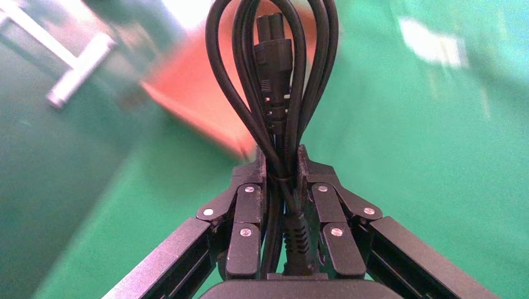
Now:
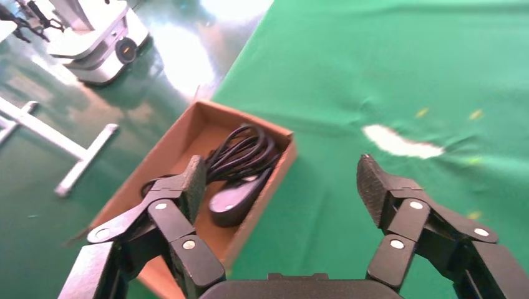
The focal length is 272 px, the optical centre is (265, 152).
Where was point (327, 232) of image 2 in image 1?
[357, 102]
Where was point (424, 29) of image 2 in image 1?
out of view
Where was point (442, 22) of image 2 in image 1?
out of view
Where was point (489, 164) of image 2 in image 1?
[506, 54]
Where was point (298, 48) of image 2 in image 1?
out of view
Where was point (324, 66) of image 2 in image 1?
out of view
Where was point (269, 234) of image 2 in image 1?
hidden
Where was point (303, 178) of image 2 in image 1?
[338, 59]
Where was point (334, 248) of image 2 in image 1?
[362, 115]
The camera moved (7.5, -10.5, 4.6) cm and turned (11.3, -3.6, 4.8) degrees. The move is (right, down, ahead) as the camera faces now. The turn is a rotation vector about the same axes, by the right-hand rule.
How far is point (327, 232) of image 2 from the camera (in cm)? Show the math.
Match in image 1: (357, 102)
Lens distortion: small
Corrected for the turn = (357, 102) rotated by (-11.3, 3.6, -4.8) degrees = (372, 147)
Disparity in y = 147 - 232 = -85 px
Pixels from centre = 147 - 152 = -5 px
Depth = (focal length * move down - pixels from centre * move ahead) / disparity = (272 * (-10.5) - (-5) * 4.6) / (-85) = (-2856 - (-23)) / (-85) = -2833 / (-85) = 33.3 cm
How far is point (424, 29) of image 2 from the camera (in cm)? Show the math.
Match in image 1: out of view, so can't triangulate
Estimated depth ≈ 45.7 cm
